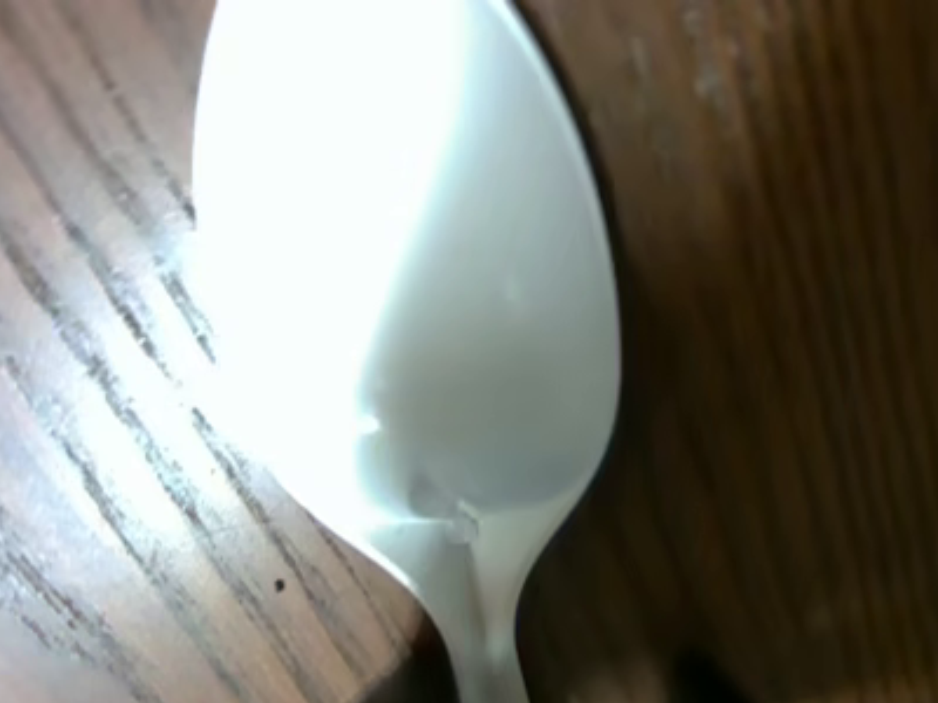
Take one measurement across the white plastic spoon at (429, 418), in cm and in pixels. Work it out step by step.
True size ≈ 4.0 cm
Opposite edges: (228, 428), (612, 410)
Apparent size = √((612 - 228)² + (428 - 410)²) = 384 px
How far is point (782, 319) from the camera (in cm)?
7.5
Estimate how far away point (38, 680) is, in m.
0.097
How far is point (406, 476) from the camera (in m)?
0.079
